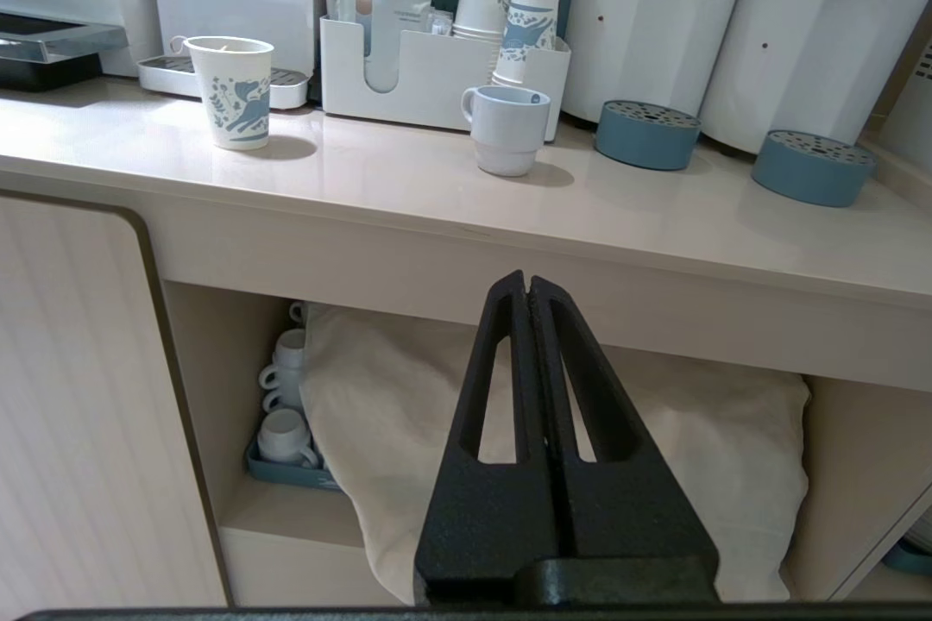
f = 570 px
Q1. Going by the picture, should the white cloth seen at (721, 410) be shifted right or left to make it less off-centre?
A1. left

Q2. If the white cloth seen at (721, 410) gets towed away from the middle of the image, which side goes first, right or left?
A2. right

